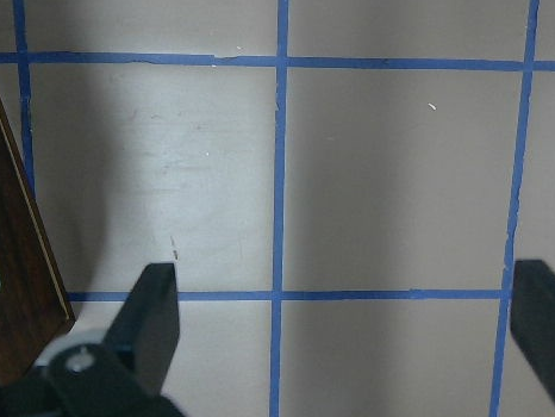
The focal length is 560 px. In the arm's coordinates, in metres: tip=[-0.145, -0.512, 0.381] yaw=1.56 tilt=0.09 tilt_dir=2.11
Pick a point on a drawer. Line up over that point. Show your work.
Drawer: at (16, 224)
Spot straight below the gripper: (295, 116)
Error right in the picture: about -0.248 m
Error up in the picture: about -0.084 m
Picture right, in the arm's axes = (cos(yaw), sin(yaw)) = (cos(1.56), sin(1.56)) = (0.011, 1.000)
Picture up, in the arm's axes = (-sin(yaw), cos(yaw)) = (-1.000, 0.011)
Move = error right * picture right + error up * picture up = -0.248 * (0.011, 1.000) + (-0.084) * (-1.000, 0.011) = (0.081, -0.249) m
Goal = tip + move = (-0.145, -0.512) + (0.081, -0.249) = (-0.064, -0.761) m
Length of the move = sqrt(0.081^2 + (-0.249)^2) = 0.262 m
Lined up already (within 0.02 m)? 0.262 >= 0.02, so no
